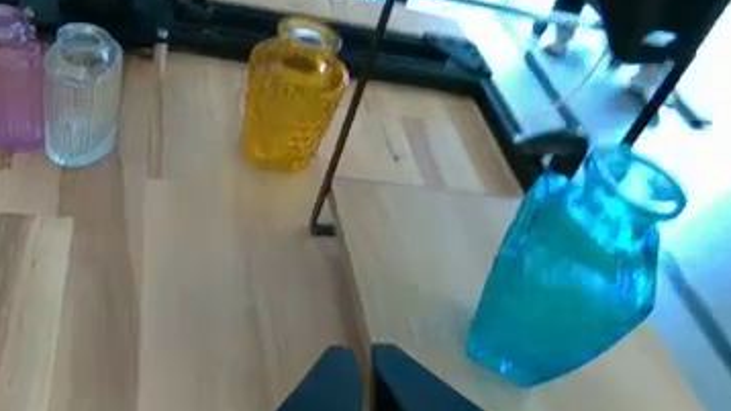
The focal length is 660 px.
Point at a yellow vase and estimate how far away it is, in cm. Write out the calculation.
Location: (295, 66)
Edge pixels: (284, 168), (306, 18)
Apparent size = sqrt((306 - 284)^2 + (168 - 18)^2) = 152 px
Real size: about 10.9 cm
Depth = focal length * real size / apparent size = 660 * 10.9 / 152 = 47.3 cm
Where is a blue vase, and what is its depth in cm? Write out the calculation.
Location: (566, 299)
Edge pixels: (506, 233), (652, 306)
Apparent size = sqrt((652 - 506)^2 + (306 - 233)^2) = 163 px
Real size: about 7.2 cm
Depth = focal length * real size / apparent size = 660 * 7.2 / 163 = 29.2 cm
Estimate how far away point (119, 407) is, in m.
0.34
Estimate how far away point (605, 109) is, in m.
2.80
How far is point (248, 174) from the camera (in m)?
0.50
